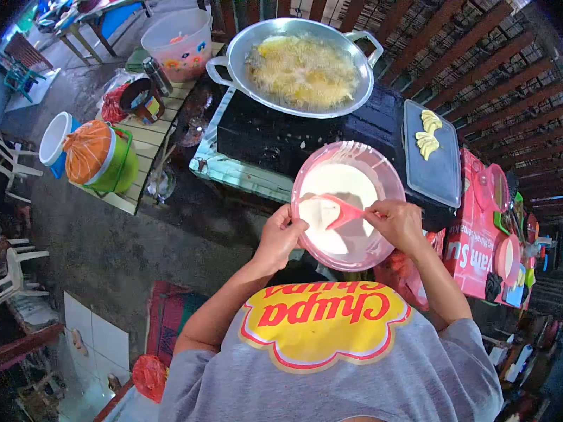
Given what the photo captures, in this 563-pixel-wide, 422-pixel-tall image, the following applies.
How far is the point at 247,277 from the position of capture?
12.38 inches

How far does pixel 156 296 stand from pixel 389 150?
1.443 m

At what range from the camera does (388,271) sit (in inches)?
27.45

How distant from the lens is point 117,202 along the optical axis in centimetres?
71.9

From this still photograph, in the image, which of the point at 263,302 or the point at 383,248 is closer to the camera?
the point at 263,302

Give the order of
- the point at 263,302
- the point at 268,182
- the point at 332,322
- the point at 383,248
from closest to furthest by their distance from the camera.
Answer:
the point at 332,322, the point at 263,302, the point at 383,248, the point at 268,182

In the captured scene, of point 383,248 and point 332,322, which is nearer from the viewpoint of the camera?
point 332,322

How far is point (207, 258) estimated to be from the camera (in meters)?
1.190

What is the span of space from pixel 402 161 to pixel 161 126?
2.876 feet

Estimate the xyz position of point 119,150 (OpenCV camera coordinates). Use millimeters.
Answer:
(-534, -206, 547)

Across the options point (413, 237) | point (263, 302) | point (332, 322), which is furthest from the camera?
point (413, 237)

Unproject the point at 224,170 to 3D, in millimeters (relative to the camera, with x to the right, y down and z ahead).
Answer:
(-147, -107, 544)

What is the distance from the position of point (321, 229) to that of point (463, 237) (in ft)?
1.988

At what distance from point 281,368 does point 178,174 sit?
48.70 inches

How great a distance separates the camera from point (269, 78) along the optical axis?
0.405 metres

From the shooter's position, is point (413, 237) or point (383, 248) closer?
point (413, 237)

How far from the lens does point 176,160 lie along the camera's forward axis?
1.170 metres

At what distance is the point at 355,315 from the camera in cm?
21.7

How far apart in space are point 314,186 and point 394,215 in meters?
0.189

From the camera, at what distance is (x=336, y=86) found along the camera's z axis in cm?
41.5

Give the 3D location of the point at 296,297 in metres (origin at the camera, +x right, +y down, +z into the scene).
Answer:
(0.019, 0.109, 0.257)

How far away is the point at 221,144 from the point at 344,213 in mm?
329

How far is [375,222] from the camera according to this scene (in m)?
0.345
